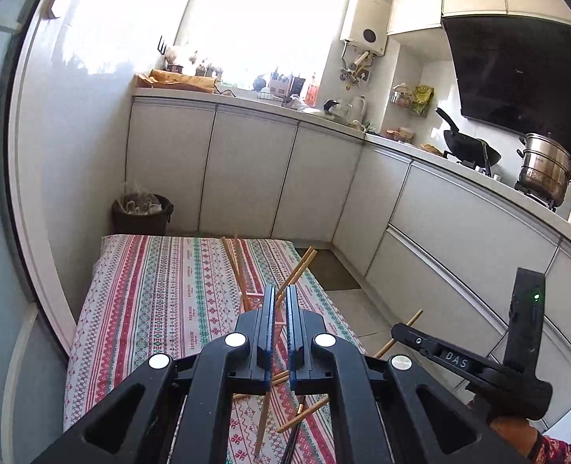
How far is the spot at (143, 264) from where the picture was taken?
From the lens, the spot at (143, 264) is about 54.8 centimetres away.
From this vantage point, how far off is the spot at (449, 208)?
In this image, the depth of the spot at (449, 208) is roughly 77.3 centimetres.
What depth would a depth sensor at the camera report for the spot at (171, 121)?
From the lens, the spot at (171, 121) is about 92.9 centimetres away.
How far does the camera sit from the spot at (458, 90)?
The camera sees the spot at (458, 90) at a depth of 98.7 centimetres.
